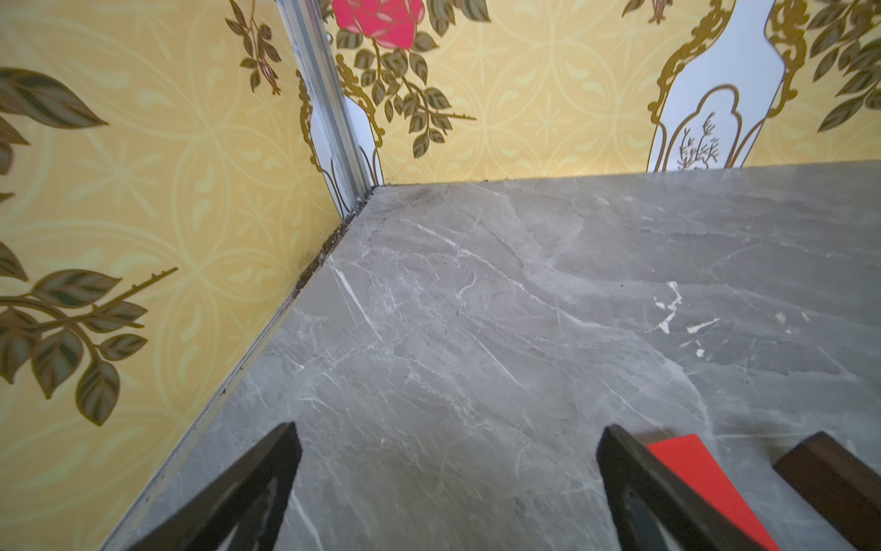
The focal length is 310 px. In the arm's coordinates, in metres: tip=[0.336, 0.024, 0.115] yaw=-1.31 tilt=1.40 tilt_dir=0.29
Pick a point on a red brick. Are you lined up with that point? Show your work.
Red brick: at (700, 469)
Where the gripper would land if it went straight down: (472, 549)
Error right in the image: about 0.122 m
Error up in the image: about 0.023 m
Image right, in the arm's axes = (cos(yaw), sin(yaw)) = (cos(-1.31), sin(-1.31)) = (0.258, -0.966)
Image up, in the arm's axes = (-sin(yaw), cos(yaw)) = (0.966, 0.258)
Move = error right * image right + error up * image up = 0.122 * (0.258, -0.966) + 0.023 * (0.966, 0.258) = (0.054, -0.112) m
Target = tip + move = (0.336, 0.024) + (0.054, -0.112) = (0.390, -0.088) m
Length of the move = sqrt(0.054^2 + (-0.112)^2) = 0.124 m
Lined up (within 0.02 m)? 0.124 >= 0.02, so no
